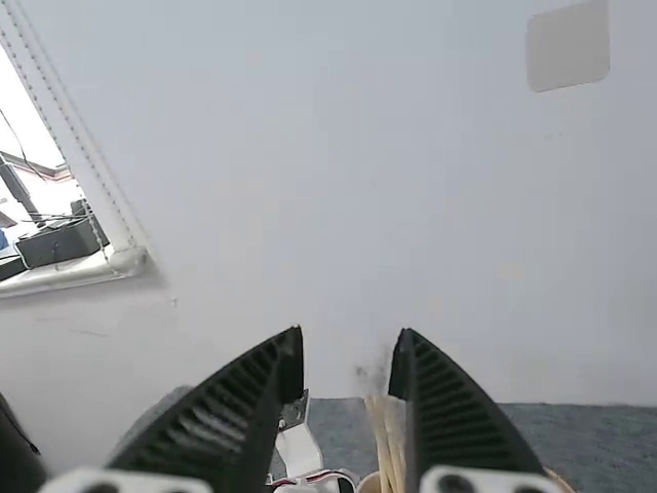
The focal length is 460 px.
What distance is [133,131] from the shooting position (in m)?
0.54

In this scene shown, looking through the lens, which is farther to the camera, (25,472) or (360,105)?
(25,472)

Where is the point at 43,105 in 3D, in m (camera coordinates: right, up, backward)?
(-0.356, 0.171, -0.559)

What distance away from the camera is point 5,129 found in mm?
802

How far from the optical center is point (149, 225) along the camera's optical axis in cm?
60.6

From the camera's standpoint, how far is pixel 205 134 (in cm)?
50.7

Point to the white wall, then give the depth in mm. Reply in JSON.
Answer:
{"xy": [351, 338], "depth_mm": 575}

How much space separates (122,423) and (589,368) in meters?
0.82

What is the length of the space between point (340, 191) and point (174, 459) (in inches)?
16.29

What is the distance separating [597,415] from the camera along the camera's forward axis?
1.596 feet

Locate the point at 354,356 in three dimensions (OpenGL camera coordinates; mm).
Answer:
(20, -140, -588)

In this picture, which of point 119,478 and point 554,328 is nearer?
point 119,478

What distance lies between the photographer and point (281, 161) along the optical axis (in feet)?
1.61

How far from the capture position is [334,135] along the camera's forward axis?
0.45m

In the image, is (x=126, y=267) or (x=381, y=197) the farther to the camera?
(x=126, y=267)

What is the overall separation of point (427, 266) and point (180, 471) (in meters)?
0.43

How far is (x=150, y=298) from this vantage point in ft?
2.23

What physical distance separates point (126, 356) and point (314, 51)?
0.60 meters
